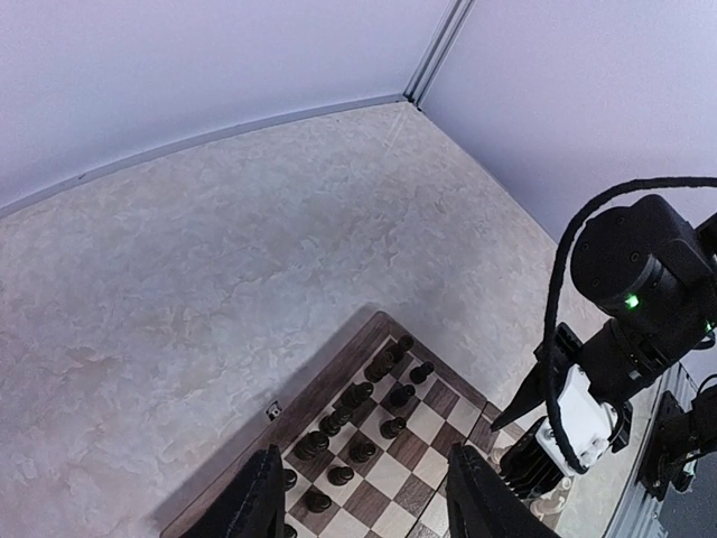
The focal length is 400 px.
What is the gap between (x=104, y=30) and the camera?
0.957ft

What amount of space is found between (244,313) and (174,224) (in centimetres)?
12.9

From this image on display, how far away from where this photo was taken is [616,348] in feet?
0.734

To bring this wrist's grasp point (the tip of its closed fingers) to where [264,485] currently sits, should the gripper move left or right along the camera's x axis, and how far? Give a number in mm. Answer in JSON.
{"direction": "left", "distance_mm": 23}

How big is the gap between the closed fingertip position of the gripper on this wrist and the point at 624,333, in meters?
0.213

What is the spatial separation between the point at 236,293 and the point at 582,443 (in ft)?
1.047

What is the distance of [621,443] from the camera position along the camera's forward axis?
8.49 inches

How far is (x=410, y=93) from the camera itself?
775 mm

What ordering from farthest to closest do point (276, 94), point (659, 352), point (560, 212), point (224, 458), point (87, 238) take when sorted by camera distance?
point (560, 212), point (276, 94), point (87, 238), point (224, 458), point (659, 352)

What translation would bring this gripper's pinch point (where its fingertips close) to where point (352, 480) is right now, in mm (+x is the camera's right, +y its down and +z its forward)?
(-7, 116, 190)

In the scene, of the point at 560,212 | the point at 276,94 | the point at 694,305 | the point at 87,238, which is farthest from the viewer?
the point at 560,212

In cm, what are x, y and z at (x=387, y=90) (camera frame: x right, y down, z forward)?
(5.4, -35.8, 73.4)

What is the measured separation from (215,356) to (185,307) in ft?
0.187

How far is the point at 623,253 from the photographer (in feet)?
0.555

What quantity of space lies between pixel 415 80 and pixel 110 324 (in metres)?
0.714

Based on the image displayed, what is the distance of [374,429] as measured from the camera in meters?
0.316

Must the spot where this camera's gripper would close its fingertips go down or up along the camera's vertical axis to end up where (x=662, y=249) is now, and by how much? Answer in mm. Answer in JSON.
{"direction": "up", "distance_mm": 61}

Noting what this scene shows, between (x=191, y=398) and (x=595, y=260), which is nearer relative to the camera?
(x=595, y=260)

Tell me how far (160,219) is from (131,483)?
26.8cm

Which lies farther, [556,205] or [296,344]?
[556,205]

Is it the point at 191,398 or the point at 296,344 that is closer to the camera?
the point at 191,398

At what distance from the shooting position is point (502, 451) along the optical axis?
330mm

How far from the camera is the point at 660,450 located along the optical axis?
422 mm

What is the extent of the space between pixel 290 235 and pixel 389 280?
12.2 centimetres

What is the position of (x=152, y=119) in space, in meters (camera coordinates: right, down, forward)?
(-0.262, -0.190, 0.429)

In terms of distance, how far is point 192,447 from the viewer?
0.279 m

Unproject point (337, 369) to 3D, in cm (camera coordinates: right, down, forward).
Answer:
(-1.9, 8.7, 33.9)
